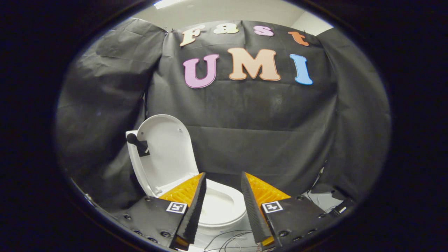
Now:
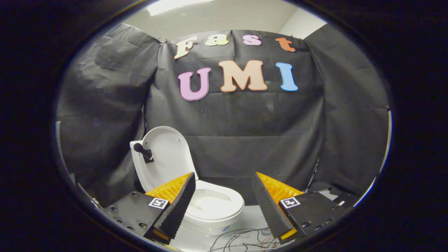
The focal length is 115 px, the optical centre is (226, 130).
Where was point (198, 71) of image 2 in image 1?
[205, 58]
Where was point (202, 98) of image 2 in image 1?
[208, 85]
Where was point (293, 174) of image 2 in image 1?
[300, 174]
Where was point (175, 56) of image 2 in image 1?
[181, 44]
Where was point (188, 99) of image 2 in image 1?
[192, 86]
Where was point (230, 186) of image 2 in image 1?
[231, 184]
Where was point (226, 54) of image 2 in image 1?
[236, 41]
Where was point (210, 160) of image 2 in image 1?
[213, 154]
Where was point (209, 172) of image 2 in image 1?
[210, 167]
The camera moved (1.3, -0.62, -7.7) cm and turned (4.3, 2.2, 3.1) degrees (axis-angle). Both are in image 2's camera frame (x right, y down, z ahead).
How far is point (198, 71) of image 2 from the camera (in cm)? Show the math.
Match in image 1: (205, 58)
Lens distortion: too large to triangulate
Depth by eye ~ 79.5 cm
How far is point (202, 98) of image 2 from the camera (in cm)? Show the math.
Match in image 1: (208, 85)
Lens distortion: too large to triangulate
Depth by eye ~ 82.1 cm
